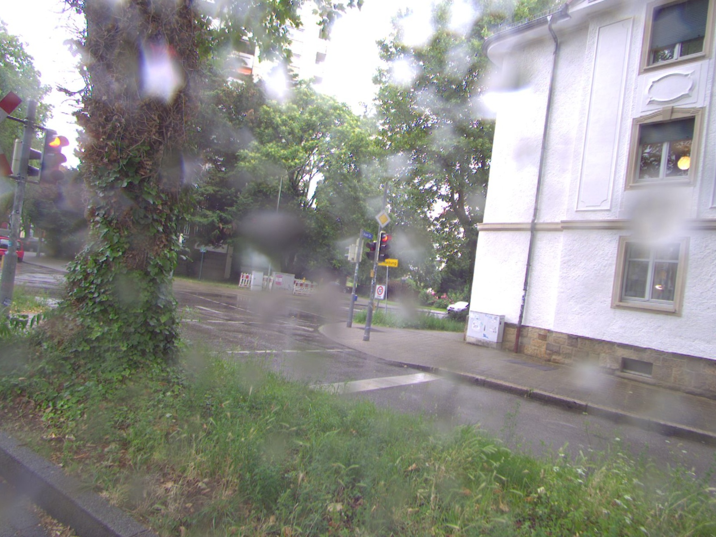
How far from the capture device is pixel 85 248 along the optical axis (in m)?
41.5

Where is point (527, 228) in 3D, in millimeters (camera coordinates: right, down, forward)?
(5265, -1192, 13512)

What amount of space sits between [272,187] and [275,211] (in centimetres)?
174

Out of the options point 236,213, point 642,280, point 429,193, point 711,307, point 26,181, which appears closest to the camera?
point 26,181

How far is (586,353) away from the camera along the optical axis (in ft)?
37.7

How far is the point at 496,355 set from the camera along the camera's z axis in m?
12.5

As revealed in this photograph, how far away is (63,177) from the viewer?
7.28m

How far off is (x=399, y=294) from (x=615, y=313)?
43.4 metres

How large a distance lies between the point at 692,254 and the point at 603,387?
3816 mm

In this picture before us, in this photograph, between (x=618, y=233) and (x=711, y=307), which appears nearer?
(x=711, y=307)

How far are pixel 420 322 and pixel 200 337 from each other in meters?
10.7

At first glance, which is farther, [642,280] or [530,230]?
[530,230]

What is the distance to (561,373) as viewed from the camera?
10.6 meters

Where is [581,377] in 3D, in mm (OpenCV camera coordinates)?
(5293, 2479, 10225)

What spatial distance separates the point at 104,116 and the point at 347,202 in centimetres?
3505

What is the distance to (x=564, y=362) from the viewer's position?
1187 centimetres

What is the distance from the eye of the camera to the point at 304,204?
33.5 m

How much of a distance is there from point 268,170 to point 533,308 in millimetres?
25052

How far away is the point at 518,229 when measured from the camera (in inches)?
541

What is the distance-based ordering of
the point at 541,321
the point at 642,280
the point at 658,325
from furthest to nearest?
the point at 541,321
the point at 642,280
the point at 658,325

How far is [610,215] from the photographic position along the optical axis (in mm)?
11526

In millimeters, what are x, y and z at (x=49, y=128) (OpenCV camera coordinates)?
(-4766, -2085, 7055)
